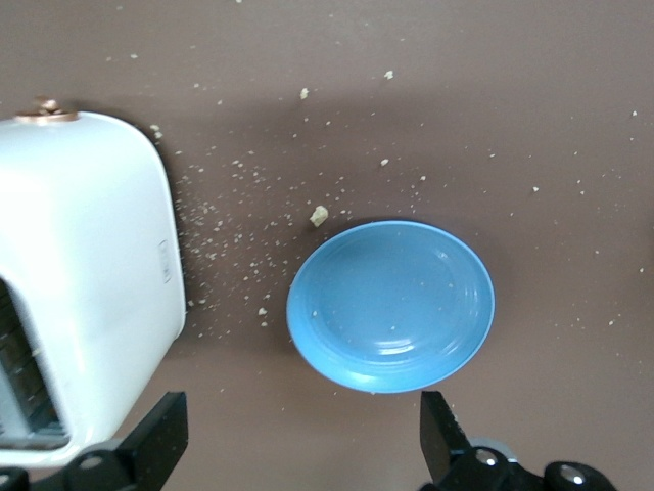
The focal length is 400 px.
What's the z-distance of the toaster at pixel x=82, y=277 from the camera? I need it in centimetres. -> I'd say 23.1 cm.
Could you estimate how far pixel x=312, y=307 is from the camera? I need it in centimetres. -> Maybe 39.9 cm.
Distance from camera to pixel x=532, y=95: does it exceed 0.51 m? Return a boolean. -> false
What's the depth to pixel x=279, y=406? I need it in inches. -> Approximately 18.5 in.
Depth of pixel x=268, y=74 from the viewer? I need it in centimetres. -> It's 31.2 cm away.
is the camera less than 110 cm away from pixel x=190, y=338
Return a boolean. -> true
